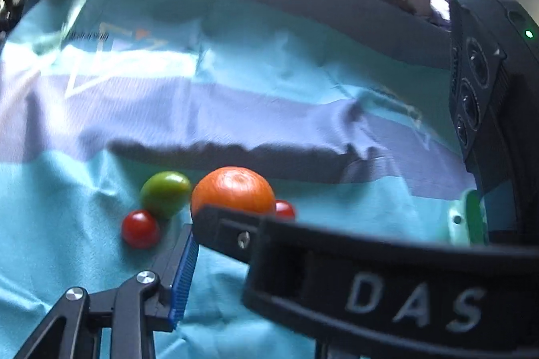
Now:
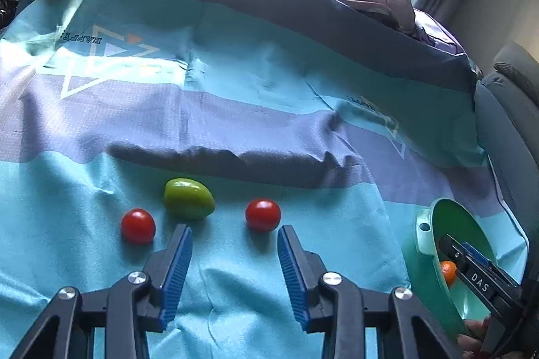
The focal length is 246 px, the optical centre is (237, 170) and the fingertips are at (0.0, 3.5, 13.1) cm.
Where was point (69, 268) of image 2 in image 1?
[65, 274]
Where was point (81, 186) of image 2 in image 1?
[79, 187]
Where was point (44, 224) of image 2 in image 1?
[44, 228]
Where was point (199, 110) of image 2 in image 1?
[209, 102]
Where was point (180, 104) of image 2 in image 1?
[189, 97]
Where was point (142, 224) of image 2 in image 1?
[143, 226]
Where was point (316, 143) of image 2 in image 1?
[337, 135]
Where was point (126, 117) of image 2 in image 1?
[131, 112]
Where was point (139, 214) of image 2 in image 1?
[140, 216]
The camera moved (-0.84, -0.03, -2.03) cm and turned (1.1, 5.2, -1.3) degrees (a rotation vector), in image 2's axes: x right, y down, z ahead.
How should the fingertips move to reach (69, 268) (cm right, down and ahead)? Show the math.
In image 1: (65, 274)
Lens distortion: too large to triangulate
Estimated depth ≈ 12.6 cm
Right of the camera ≈ -11.2 cm
Down from the camera ≈ 6.6 cm
From the fingertips = (right, down, depth) − fingertips = (-11.2, 6.6, 12.6) − (0.0, 3.5, 13.1) = (-11.2, 3.1, -0.5) cm
Would the fingertips close on that exact spot? no
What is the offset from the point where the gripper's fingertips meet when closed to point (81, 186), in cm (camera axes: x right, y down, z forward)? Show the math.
In image 1: (79, 187)
Lens distortion: large, but it mostly cancels out here
With the camera's turn undone = (79, 187) rotated by (-1.1, -5.2, 1.3) degrees = (45, 189)
Shift in x = 45 − 81 = -36 px
Pixels from centre = 45 − 237 = -192 px
Depth = (focal length × move right − pixels from centre × move ahead) / shift = (246 × (-0.84) − (-192) × (-2.03)) / (-36) = (-206.64 − 389.76) / (-36) = -596.4 / (-36) = 16.6 cm
Right of the camera ≈ -12.4 cm
Down from the camera ≈ 1.3 cm
From the fingertips = (right, down, depth) − fingertips = (-12.4, 1.3, 16.6) − (0.0, 3.5, 13.1) = (-12.4, -2.2, 3.5) cm
Would the fingertips close on that exact spot? no
